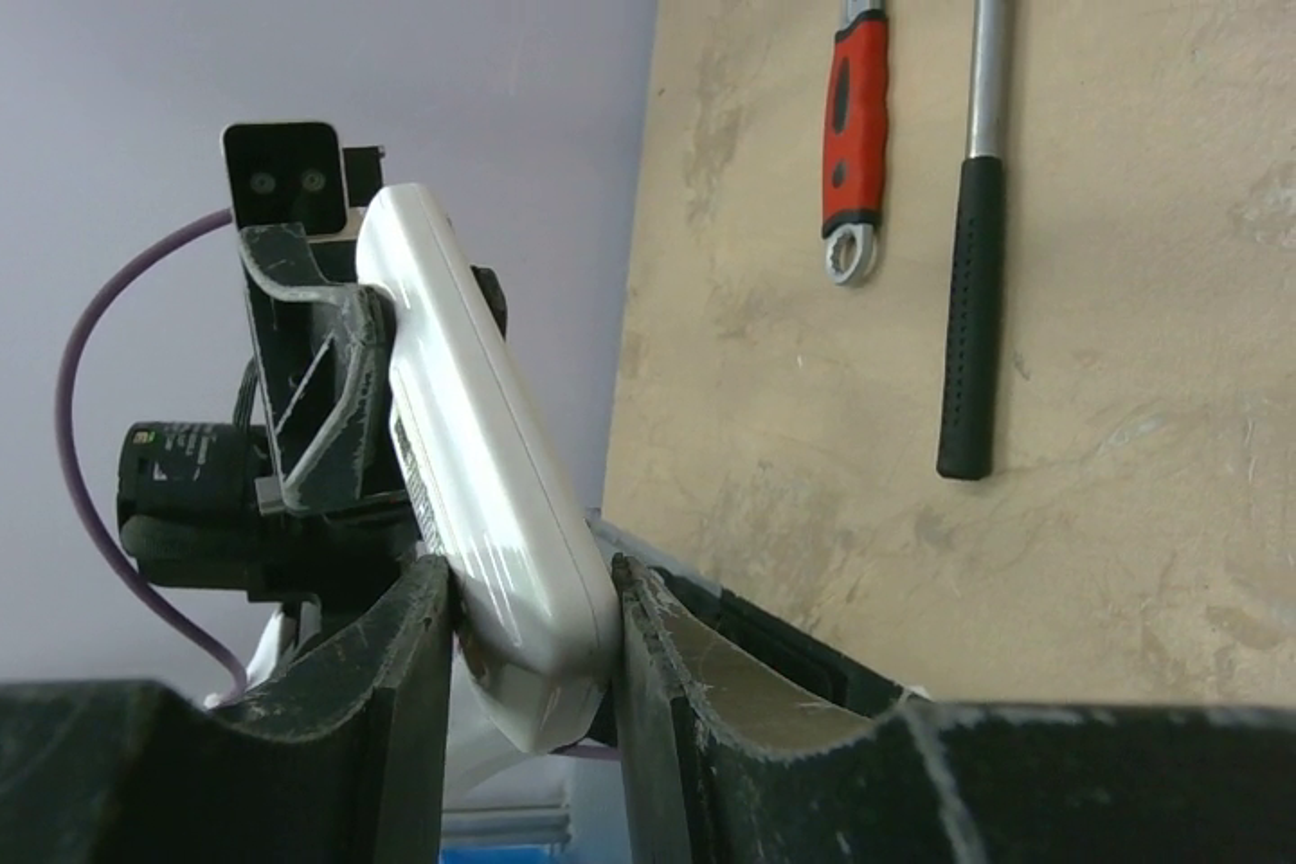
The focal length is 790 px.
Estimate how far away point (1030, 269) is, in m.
0.29
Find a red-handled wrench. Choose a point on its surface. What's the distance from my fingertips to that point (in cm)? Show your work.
Where the fingertips would meet: pixel (537, 581), depth ≈ 14.8 cm
Red-handled wrench: pixel (859, 72), depth ≈ 37.9 cm
Forward = object depth − fingertip depth = 37.9 − 14.8 = 23.1 cm
Right of the fingertips ≈ 15.5 cm
Down from the fingertips ≈ -20.7 cm
Distance = √(forward² + right² + down²) = √(23.1² + 15.5² + (-20.7)²) = 34.7 cm
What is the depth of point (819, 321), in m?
0.42
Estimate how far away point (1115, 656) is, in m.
0.25
